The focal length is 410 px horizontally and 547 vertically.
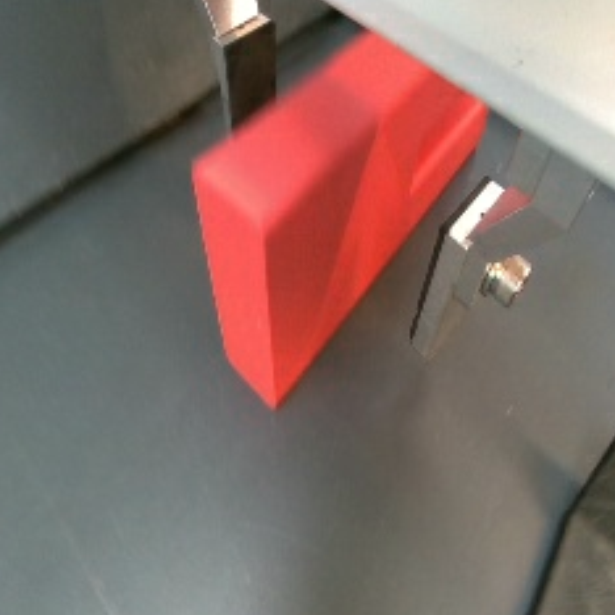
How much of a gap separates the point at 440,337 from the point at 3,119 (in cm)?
18.1

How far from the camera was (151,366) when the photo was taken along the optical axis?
145 millimetres

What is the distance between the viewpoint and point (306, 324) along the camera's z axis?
12.9cm

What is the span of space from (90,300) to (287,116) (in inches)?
3.94

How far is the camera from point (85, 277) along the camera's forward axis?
16.4 centimetres

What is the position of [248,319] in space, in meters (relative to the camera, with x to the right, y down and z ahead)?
(-0.017, 0.003, 0.117)

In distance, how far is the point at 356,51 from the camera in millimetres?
125

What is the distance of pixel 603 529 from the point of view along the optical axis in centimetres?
11.4

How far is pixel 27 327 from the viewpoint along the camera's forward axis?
152 millimetres

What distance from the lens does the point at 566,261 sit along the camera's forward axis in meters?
0.17

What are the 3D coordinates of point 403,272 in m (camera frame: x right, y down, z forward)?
(0.039, -0.011, 0.169)

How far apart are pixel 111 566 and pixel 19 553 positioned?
2.7 cm

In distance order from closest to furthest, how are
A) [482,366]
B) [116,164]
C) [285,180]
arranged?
[285,180], [482,366], [116,164]

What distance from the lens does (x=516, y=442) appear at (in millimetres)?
135

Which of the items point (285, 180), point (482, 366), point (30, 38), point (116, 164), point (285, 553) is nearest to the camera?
point (285, 180)

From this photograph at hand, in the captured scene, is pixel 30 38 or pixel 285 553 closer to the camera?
pixel 285 553

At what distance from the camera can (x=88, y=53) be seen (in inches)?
7.16

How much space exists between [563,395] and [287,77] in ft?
0.60

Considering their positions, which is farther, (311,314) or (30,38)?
(30,38)

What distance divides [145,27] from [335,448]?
0.565 feet

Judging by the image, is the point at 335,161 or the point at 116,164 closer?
the point at 335,161

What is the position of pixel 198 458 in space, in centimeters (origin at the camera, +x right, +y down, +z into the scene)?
(-3.5, 3.6, 13.0)

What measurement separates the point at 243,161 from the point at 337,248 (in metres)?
0.04
